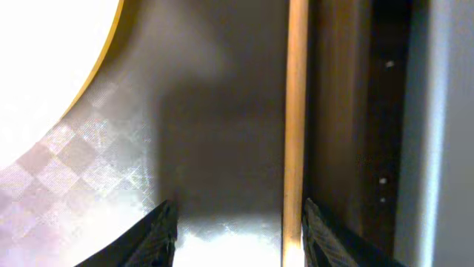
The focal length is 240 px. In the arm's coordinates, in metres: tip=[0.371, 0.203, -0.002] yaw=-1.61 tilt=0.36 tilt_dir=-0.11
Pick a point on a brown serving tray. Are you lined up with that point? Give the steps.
Brown serving tray: pixel (207, 148)
Spot straight below the gripper: (234, 216)
Error right in the picture ≈ -0.010 m
Error up in the picture ≈ 0.028 m
Picture right, in the arm's axes = (cos(yaw), sin(yaw)) = (cos(-1.61), sin(-1.61)) = (-0.039, -0.999)
Picture up, in the arm's axes = (-sin(yaw), cos(yaw)) = (0.999, -0.039)
Move = error right * picture right + error up * picture up = -0.010 * (-0.039, -0.999) + 0.028 * (0.999, -0.039) = (0.028, 0.009) m
Goal = tip + move = (0.371, 0.203) + (0.028, 0.009) = (0.399, 0.212) m
Distance to move = sqrt(0.028^2 + 0.009^2) = 0.029 m
Lined up (within 0.02 m)? 0.029 >= 0.02, so no
